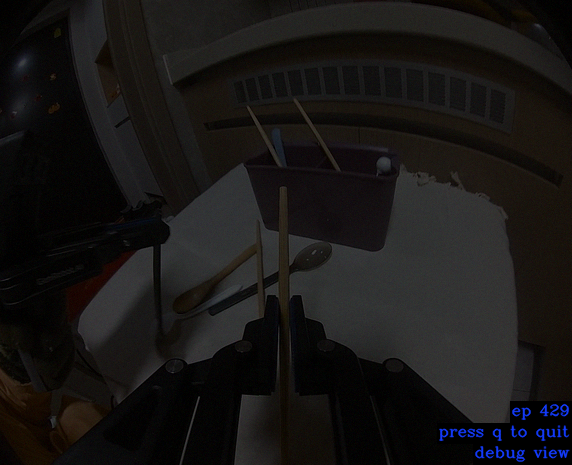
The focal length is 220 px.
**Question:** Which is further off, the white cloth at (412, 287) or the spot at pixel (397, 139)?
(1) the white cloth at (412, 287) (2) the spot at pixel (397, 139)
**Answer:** 2

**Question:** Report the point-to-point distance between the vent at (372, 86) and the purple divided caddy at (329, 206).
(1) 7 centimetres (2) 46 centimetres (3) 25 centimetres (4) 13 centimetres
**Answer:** 3

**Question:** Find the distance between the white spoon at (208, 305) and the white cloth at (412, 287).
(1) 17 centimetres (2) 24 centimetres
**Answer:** 2

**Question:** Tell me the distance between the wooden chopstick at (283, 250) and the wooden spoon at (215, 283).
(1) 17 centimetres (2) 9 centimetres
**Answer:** 1

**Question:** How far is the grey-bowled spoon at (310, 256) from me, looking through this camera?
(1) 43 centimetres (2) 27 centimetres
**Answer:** 2

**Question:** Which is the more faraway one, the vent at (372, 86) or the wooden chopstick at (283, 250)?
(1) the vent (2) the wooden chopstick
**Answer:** 1

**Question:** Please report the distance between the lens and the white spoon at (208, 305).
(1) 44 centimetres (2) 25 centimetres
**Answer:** 2

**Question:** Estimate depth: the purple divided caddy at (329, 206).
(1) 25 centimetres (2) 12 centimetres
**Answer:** 1

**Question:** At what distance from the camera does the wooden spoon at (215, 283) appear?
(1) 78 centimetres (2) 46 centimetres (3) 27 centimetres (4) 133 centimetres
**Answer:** 3

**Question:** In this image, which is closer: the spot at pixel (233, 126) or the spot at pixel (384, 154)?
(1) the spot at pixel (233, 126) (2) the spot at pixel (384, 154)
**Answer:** 2

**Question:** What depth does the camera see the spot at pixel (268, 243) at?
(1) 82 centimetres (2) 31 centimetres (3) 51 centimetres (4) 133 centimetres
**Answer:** 2

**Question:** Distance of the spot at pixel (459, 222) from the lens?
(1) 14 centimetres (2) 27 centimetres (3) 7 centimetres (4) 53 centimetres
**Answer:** 2

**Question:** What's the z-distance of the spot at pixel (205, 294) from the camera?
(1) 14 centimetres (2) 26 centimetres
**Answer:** 2

